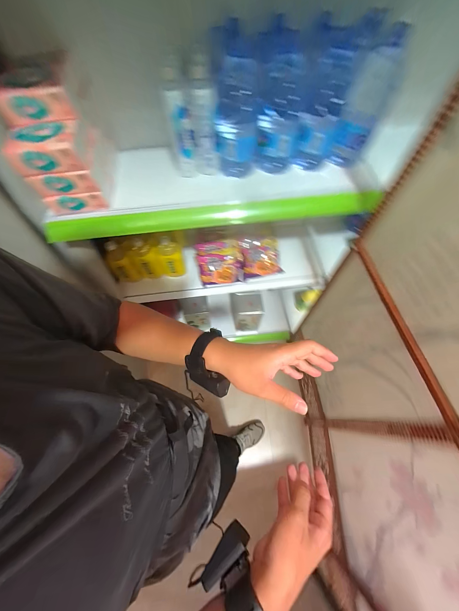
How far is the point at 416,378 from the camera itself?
0.532m

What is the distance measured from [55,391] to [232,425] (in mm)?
1355

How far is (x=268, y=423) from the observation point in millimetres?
1423

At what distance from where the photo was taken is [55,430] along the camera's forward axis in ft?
0.655

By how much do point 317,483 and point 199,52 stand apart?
0.873 meters

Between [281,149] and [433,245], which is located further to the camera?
[281,149]

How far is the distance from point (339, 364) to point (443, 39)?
0.921 m

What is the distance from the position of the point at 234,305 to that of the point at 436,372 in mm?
906

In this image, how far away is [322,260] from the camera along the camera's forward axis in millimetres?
1182

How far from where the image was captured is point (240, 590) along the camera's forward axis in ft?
0.834

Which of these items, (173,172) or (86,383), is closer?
(86,383)

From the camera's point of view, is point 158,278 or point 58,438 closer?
point 58,438

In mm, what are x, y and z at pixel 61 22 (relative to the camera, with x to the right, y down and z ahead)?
(-450, -762, 583)

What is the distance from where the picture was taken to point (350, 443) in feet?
3.009

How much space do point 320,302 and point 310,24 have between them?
768 millimetres

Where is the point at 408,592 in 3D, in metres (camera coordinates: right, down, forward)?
(0.455, 0.730, 0.551)

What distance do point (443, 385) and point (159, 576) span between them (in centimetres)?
63.6

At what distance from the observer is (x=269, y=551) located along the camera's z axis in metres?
0.266

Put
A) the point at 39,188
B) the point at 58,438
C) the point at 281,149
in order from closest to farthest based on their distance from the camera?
the point at 58,438
the point at 39,188
the point at 281,149

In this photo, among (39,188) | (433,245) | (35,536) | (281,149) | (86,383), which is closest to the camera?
(35,536)

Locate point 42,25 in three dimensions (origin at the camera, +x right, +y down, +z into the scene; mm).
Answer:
(-530, -795, 617)

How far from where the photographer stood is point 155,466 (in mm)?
310

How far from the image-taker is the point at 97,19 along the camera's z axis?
1.675 feet
